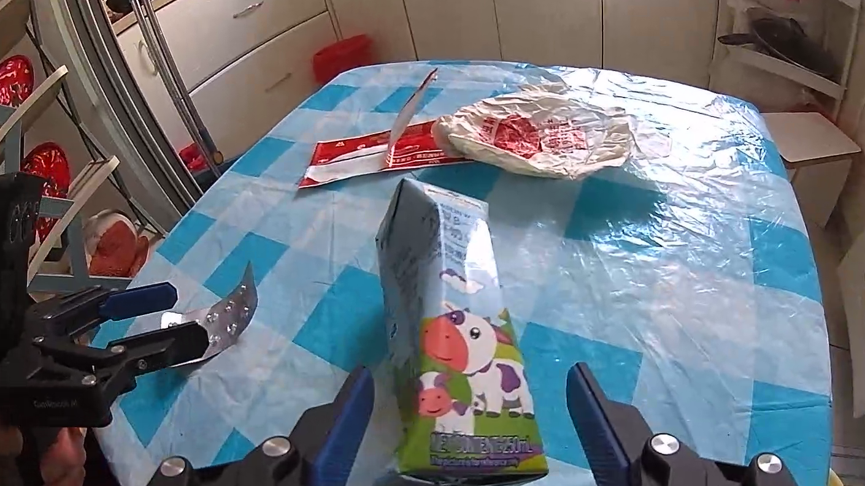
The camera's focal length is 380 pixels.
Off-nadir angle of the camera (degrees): 46
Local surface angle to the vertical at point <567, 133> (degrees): 85
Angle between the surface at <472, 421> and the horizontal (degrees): 27
